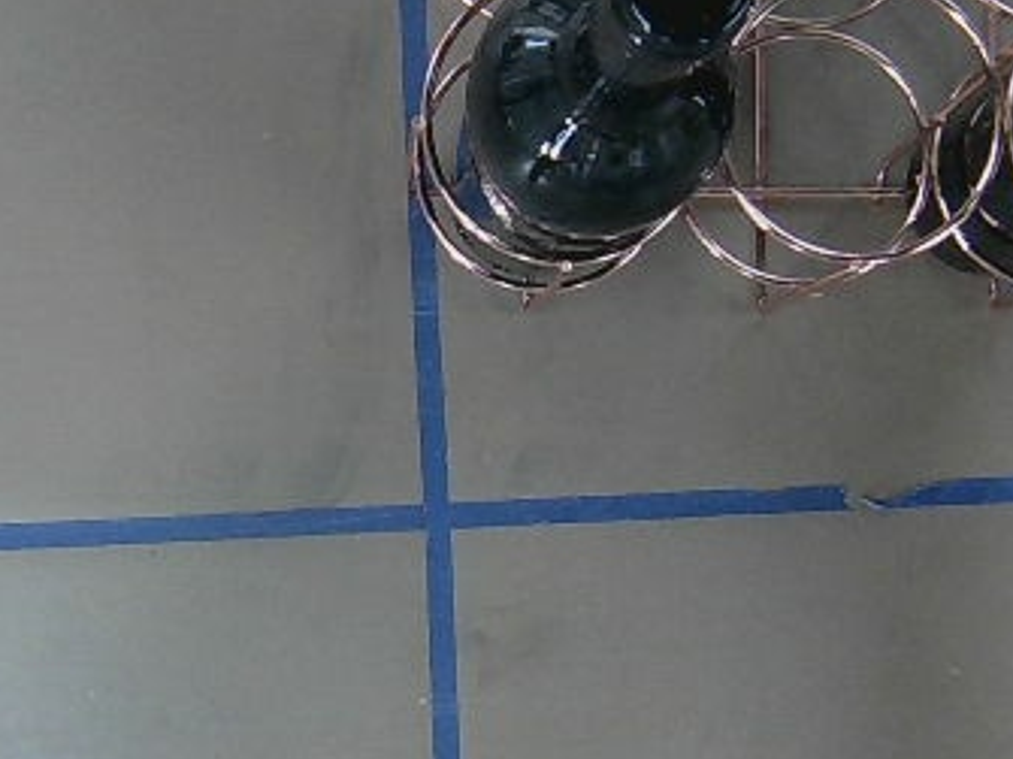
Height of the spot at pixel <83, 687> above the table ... 0 centimeters
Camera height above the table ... 52 centimeters
